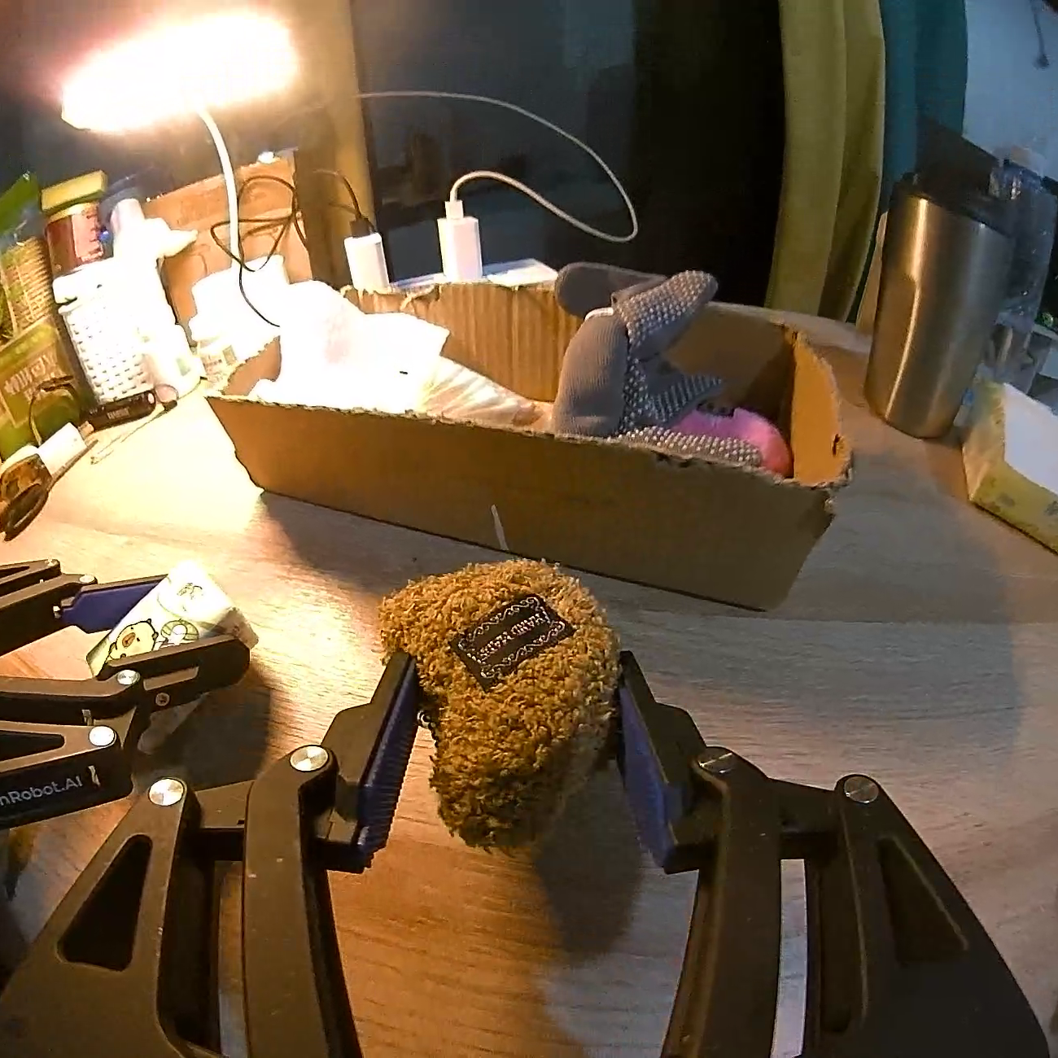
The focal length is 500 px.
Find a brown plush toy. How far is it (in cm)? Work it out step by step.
Pixel: (515, 652)
Edges: (429, 727), (618, 664)
Apparent span = √((618 − 429)² + (727 − 664)²) = 199 px
Physical span ≈ 4.4 cm
Distance from the camera = focal length × physical span ÷ apparent span = 500 × 4.4 ÷ 199 = 11.1 cm
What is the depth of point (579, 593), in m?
0.122
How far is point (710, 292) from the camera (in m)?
0.199
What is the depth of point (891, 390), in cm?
24.2
